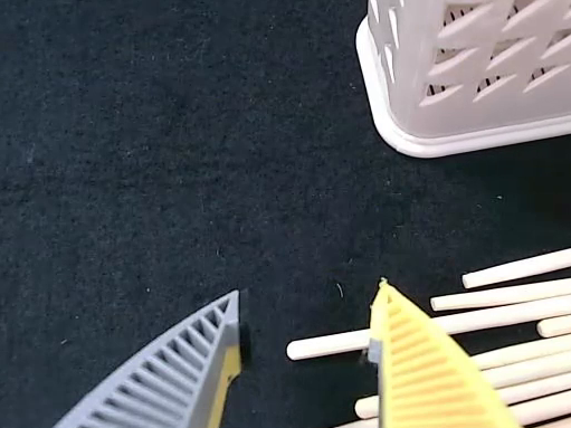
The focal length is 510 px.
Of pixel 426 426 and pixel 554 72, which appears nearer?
pixel 426 426

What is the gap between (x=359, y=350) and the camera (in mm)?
156

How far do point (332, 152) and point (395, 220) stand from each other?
0.03 m

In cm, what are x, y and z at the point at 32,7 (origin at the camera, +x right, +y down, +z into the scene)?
(-11.4, -9.3, 22.9)

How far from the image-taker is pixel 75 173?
19.1 cm

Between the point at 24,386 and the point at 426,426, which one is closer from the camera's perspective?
the point at 426,426

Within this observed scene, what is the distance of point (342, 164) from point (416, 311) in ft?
0.25

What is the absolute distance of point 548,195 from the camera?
0.17 m

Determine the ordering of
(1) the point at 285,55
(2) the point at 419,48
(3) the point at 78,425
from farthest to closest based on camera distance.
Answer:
1. (1) the point at 285,55
2. (2) the point at 419,48
3. (3) the point at 78,425

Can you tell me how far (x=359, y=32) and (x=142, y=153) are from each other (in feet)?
0.32

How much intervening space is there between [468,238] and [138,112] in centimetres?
13.2

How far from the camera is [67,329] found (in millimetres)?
167

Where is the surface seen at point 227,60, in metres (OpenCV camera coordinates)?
(-0.024, -0.062, 0.208)

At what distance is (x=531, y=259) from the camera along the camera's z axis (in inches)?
6.29

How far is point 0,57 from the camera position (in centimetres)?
21.9

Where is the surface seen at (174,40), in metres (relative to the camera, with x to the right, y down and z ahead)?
(-0.046, -0.073, 0.214)

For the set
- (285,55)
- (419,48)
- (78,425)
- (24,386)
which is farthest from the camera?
(285,55)

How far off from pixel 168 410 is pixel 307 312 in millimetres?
79

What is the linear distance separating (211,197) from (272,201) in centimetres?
2.2

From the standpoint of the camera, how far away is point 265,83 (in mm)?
201

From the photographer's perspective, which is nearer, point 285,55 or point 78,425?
point 78,425

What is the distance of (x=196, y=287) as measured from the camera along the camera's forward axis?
0.17m

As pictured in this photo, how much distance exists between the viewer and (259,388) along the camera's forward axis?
154 mm
